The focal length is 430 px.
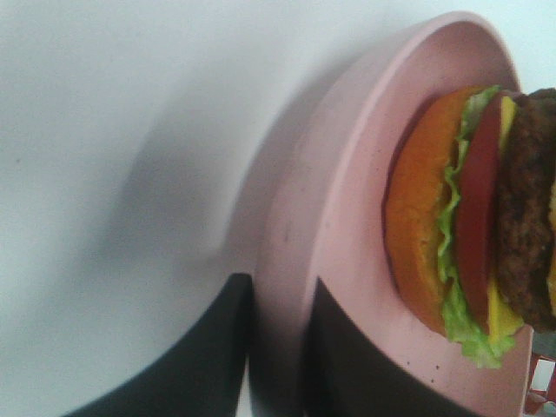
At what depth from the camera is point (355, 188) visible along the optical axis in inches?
5.91

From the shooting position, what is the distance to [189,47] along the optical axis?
0.12 m

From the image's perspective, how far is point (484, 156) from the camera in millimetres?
138

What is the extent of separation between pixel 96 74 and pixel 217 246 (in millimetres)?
60

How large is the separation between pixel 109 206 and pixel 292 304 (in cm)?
5.9

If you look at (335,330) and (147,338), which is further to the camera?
(147,338)

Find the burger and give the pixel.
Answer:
[473, 209]

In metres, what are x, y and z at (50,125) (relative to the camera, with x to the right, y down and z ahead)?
(-0.056, -0.016, 0.107)

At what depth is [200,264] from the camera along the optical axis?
0.439ft

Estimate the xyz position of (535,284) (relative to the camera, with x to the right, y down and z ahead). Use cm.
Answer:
(7.7, 2.7, 13.2)

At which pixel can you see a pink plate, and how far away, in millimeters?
(347, 218), 148 millimeters

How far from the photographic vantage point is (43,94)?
0.345ft

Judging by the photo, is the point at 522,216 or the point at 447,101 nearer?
the point at 522,216

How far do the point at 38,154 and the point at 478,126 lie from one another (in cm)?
13.0

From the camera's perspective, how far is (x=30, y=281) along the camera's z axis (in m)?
0.11

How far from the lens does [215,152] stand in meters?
0.13

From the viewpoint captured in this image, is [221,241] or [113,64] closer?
[113,64]

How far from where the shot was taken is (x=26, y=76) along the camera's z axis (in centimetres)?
10.3
